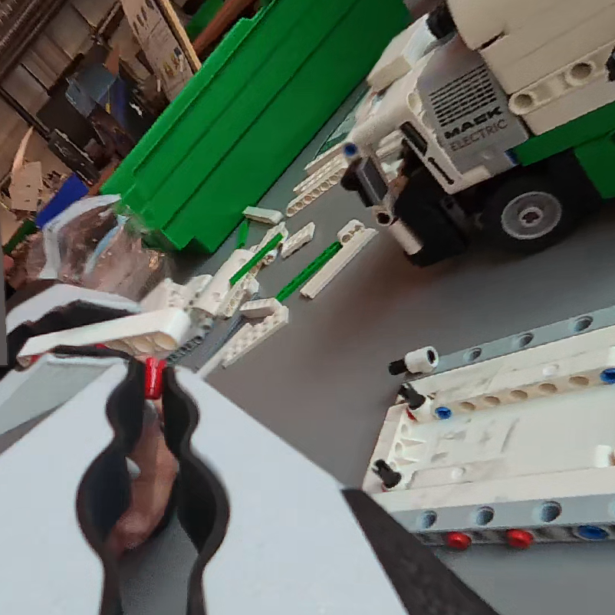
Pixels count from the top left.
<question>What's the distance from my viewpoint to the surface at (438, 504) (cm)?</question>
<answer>approximately 18.2 centimetres</answer>
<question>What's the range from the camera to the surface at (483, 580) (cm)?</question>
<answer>approximately 16.4 centimetres</answer>
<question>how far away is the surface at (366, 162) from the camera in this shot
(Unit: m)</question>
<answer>approximately 0.250 metres</answer>
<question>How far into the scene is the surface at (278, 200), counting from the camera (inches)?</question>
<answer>approximately 21.7 inches</answer>
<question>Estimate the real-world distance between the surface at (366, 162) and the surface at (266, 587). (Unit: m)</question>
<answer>approximately 0.196 metres</answer>
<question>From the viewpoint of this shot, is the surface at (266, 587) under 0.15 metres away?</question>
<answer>yes</answer>
